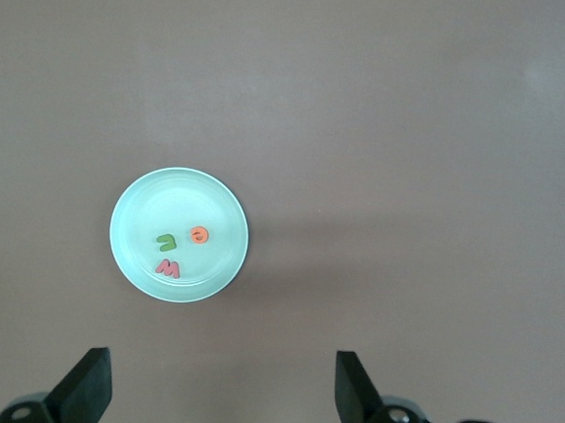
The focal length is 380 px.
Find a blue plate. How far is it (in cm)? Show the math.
Pixel: (177, 228)
Endpoints: (109, 235), (247, 235)
Apparent size = 247 − 109 = 138 px
Actual size ≈ 19.9 cm
Distance = focal length × actual size ÷ apparent size = 380 × 19.9 ÷ 138 = 54.8 cm
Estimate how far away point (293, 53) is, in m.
0.528
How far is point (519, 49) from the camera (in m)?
0.525
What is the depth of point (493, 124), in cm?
54.3
